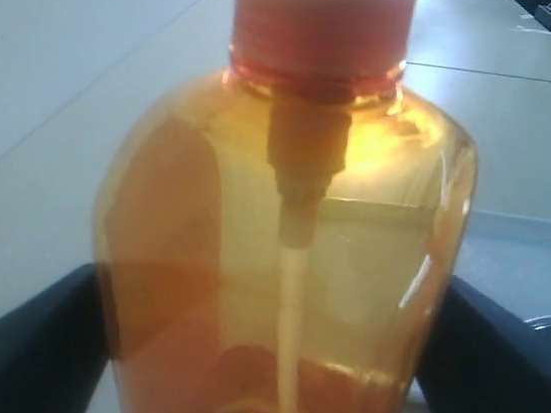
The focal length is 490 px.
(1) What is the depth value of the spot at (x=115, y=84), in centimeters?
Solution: 61
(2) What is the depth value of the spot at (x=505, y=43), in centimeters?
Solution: 93
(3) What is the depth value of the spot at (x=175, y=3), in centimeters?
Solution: 83
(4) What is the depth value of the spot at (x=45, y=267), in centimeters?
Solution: 35
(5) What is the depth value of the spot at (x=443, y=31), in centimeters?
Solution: 98
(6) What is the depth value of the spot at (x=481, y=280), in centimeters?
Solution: 39
